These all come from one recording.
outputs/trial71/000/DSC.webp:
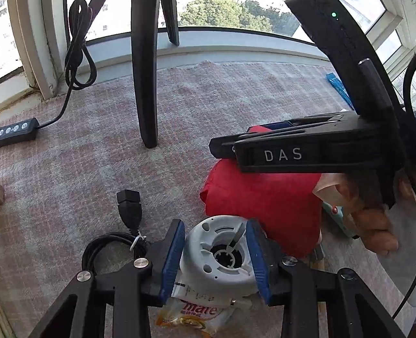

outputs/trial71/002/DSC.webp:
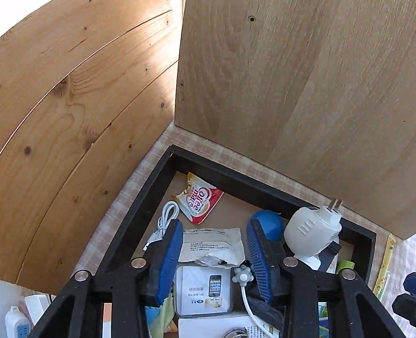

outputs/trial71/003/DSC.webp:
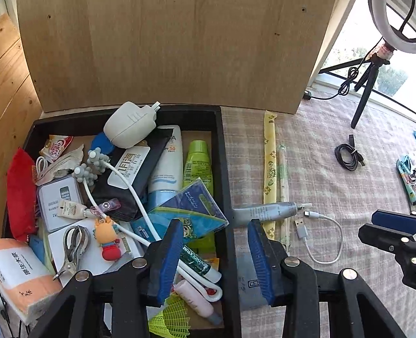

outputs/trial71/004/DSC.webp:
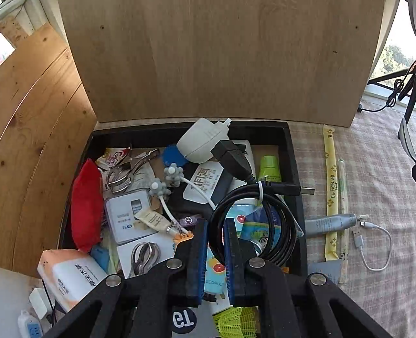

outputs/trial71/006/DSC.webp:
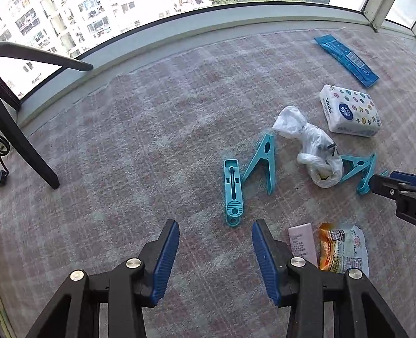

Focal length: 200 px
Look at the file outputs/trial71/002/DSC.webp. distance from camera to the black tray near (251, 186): 25.1 cm.
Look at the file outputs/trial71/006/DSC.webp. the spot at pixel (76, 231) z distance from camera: 16.0 cm.
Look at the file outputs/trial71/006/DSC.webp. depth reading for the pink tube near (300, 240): 13.6 cm.
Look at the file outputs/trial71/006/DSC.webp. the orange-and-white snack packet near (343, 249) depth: 13.3 cm.
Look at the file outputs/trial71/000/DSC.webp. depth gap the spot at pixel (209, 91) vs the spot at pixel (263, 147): 13.2 cm.
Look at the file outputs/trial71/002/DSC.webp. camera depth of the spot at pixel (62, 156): 18.1 cm.
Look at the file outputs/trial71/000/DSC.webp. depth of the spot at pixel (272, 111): 25.2 cm.
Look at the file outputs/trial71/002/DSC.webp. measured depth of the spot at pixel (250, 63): 21.3 cm.
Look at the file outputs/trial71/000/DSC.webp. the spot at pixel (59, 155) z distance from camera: 15.1 cm.
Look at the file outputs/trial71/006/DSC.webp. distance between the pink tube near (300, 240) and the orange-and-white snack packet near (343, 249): 4.7 cm.
